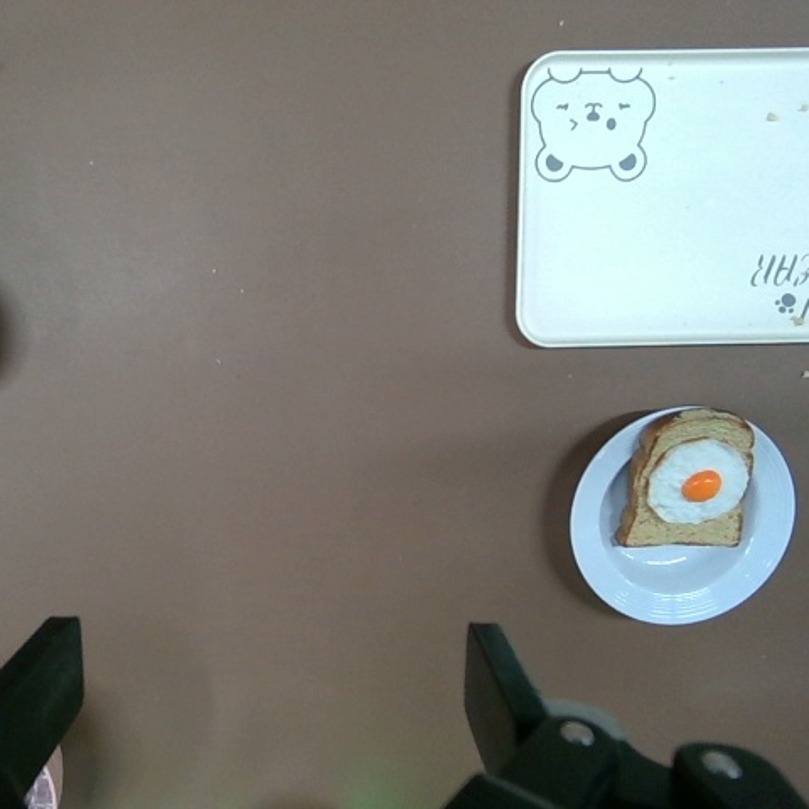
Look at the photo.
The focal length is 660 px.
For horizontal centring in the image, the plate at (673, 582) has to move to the left.
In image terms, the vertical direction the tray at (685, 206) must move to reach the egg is down.
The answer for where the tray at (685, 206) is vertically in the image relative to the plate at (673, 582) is up.
